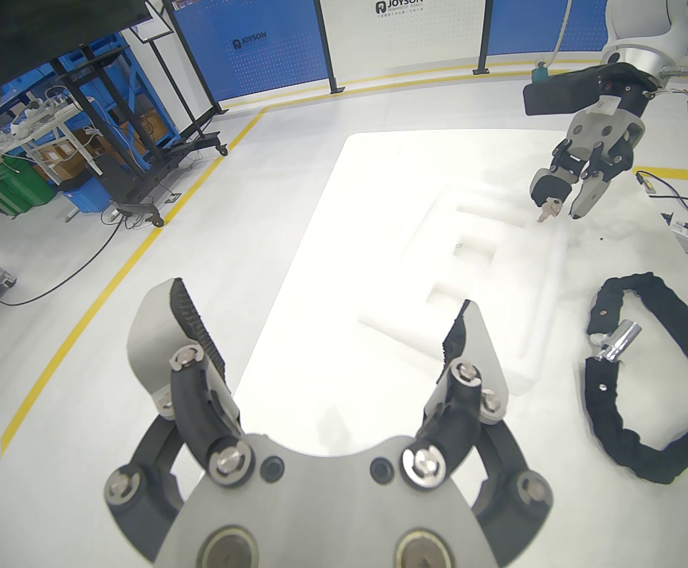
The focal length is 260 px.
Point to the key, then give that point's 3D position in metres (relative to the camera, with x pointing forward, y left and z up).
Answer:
[547,208], at (0.335, -0.297, 0.108)

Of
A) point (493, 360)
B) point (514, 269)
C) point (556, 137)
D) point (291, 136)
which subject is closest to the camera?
point (493, 360)

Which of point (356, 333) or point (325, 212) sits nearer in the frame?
point (356, 333)

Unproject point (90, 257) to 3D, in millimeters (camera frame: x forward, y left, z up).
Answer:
(1773, 1722, 222)

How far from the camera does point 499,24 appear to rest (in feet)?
6.562

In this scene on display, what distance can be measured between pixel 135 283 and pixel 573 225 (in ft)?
6.141

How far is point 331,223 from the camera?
47.8cm

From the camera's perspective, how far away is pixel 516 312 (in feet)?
0.928

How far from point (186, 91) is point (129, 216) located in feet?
6.164

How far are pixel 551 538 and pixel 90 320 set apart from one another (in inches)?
76.13

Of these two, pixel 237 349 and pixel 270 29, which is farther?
pixel 270 29

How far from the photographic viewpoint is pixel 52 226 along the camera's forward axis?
7.583 ft

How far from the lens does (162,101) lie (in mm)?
2524

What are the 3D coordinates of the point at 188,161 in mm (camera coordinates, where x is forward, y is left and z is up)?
(2454, 1367, 1244)

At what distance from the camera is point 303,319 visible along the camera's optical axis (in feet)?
1.190

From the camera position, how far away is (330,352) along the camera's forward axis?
12.89 inches

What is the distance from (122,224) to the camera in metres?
1.964

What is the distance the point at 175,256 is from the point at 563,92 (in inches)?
69.26
